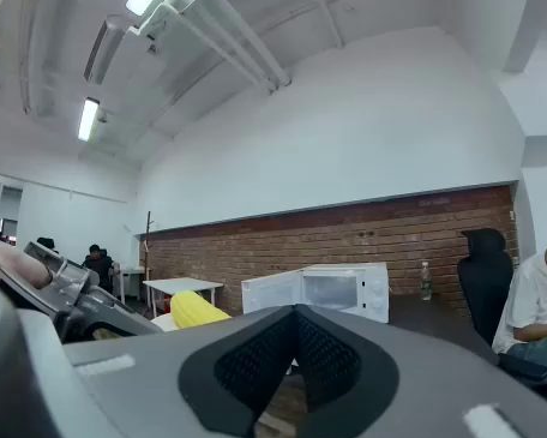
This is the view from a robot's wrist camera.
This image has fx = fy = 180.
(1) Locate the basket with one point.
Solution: Not in the image
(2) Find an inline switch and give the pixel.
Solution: Can't see any inline switch
